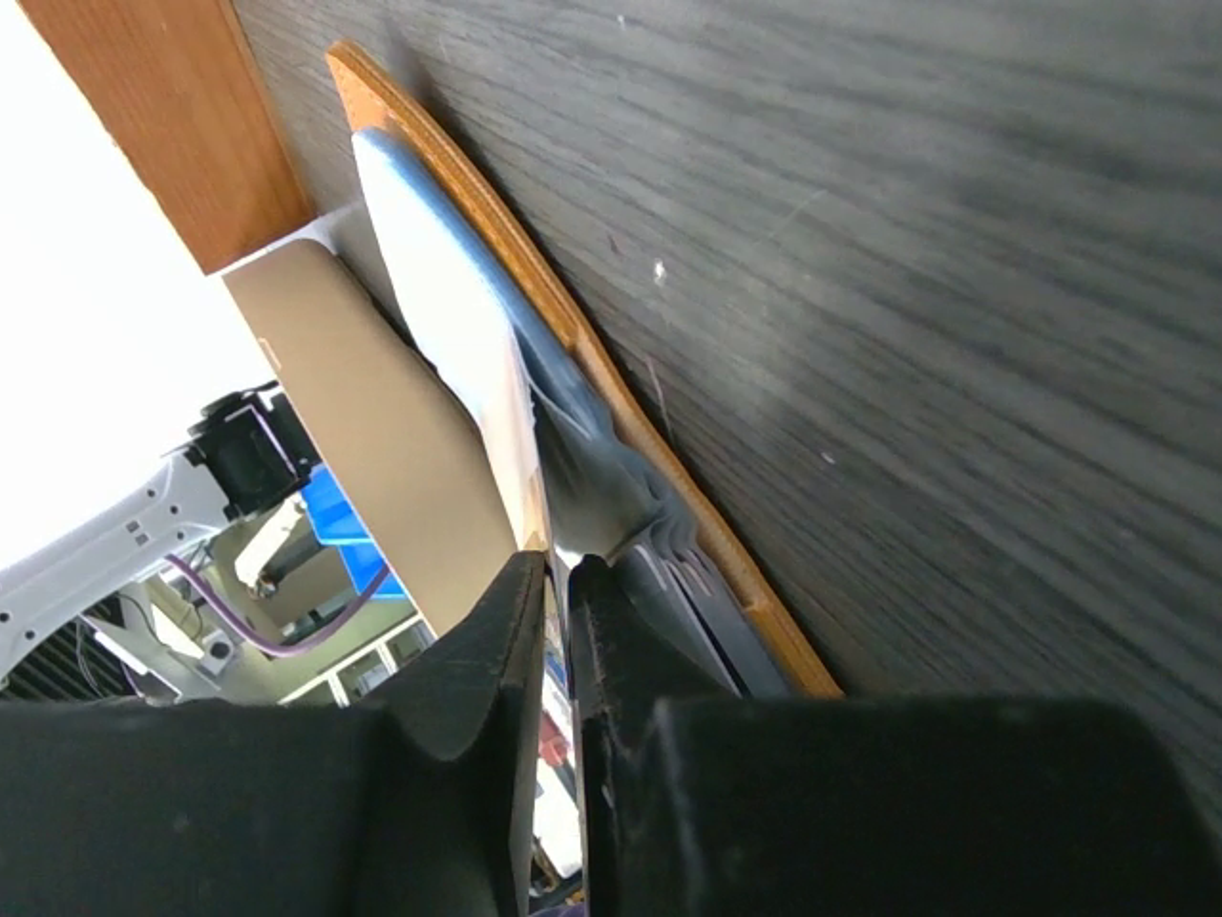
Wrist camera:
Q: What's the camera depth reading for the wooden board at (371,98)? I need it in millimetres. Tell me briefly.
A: Maybe 122 mm.
